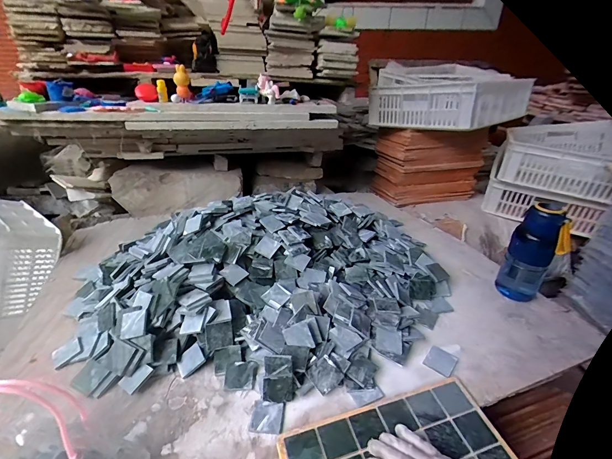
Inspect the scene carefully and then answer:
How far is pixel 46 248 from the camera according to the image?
88.2 cm

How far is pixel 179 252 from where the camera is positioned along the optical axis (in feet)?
2.345

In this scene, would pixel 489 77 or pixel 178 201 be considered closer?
pixel 178 201

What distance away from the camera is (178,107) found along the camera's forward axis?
0.904m

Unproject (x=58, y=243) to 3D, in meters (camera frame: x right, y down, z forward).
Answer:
(-0.696, 0.040, 0.902)

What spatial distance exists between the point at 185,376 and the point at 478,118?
1130 mm

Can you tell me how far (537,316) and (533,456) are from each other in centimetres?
26.8

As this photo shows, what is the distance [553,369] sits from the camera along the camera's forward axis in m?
0.581

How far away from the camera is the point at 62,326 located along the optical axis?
679mm

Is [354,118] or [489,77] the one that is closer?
[489,77]

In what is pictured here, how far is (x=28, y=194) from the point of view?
117.2 centimetres

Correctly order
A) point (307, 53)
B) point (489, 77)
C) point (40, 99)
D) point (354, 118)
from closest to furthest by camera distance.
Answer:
point (40, 99) → point (307, 53) → point (489, 77) → point (354, 118)

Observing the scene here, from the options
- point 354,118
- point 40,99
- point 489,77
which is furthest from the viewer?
point 354,118

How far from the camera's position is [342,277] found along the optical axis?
0.747 meters

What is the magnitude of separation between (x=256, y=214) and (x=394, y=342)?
0.431 metres

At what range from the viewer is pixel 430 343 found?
640 mm

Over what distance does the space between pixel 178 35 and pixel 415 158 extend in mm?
973

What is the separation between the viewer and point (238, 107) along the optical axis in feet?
3.096

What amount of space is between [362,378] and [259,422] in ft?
0.608

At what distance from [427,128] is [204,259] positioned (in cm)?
97.7

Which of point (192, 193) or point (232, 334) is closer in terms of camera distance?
point (232, 334)

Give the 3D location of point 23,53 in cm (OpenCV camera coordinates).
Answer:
(-75.5, -47.0, 85.8)

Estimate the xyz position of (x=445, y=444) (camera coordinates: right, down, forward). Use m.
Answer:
(0.205, 0.317, 0.472)
